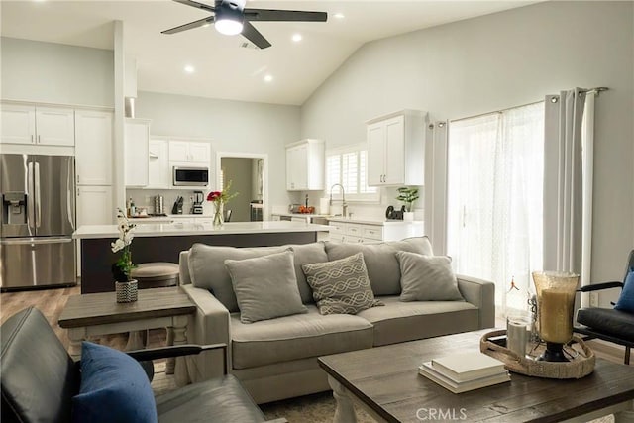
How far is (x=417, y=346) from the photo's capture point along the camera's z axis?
2107 mm

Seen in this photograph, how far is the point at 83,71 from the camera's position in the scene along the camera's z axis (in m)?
6.44

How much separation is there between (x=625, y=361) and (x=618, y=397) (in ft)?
5.04

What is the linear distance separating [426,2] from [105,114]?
4571 mm

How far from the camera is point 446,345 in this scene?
2.13 metres

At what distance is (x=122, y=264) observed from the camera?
8.24 feet

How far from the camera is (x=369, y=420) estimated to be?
2.41 metres

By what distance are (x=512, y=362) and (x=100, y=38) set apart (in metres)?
6.54

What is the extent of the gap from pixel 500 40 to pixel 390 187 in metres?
2.41

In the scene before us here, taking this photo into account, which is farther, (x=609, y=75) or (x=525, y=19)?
(x=525, y=19)

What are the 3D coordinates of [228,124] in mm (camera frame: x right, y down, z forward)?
(-1696, -1667, 8312)

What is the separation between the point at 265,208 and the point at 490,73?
17.0ft

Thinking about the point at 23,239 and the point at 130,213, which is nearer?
the point at 23,239

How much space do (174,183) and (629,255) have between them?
645cm

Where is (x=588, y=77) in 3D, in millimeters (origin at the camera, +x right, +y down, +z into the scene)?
(2346, -1154, 3750)

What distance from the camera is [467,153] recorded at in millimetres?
5031

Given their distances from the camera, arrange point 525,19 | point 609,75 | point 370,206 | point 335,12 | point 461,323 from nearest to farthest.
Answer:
1. point 461,323
2. point 609,75
3. point 525,19
4. point 335,12
5. point 370,206

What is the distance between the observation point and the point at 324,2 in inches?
198

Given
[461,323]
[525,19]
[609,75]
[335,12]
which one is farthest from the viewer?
[335,12]

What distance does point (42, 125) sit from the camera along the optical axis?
5965 mm

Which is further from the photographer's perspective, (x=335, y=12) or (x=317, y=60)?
(x=317, y=60)

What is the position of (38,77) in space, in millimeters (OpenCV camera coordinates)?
(-3997, -1917, 6230)

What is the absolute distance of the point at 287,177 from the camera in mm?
8812
